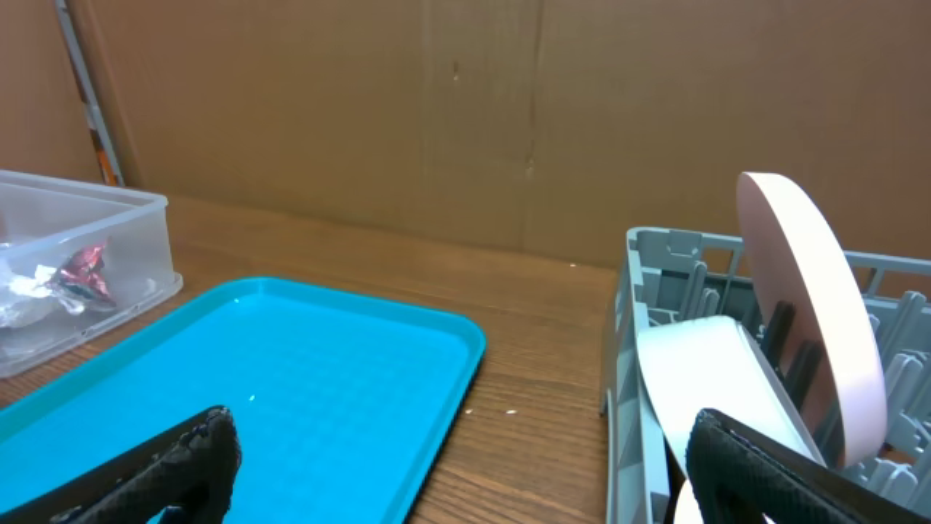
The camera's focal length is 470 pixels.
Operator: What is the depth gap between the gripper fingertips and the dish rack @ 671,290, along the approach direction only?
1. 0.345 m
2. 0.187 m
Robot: 1
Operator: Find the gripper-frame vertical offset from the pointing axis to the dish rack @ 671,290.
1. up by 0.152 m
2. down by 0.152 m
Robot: 2
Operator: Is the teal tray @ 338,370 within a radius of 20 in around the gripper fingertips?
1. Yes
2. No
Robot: 1
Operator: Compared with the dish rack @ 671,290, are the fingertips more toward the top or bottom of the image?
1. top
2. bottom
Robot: 2
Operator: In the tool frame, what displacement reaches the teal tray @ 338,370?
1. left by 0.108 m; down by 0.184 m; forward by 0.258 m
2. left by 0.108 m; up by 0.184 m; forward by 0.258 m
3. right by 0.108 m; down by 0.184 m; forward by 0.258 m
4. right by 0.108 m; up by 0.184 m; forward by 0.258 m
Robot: 1
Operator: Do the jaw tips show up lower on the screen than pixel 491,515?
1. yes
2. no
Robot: 2
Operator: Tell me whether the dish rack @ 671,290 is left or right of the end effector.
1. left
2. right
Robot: 2
